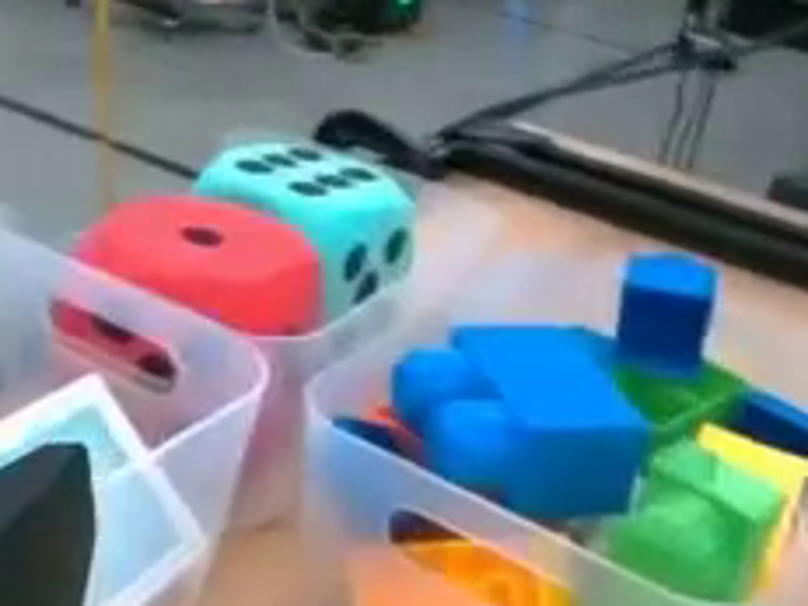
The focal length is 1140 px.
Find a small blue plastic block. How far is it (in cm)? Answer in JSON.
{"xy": [669, 285], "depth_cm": 37.9}
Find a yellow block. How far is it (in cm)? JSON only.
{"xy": [732, 446], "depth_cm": 32.8}
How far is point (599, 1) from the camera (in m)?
5.26
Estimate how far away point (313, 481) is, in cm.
33.1
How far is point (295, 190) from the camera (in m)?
0.47
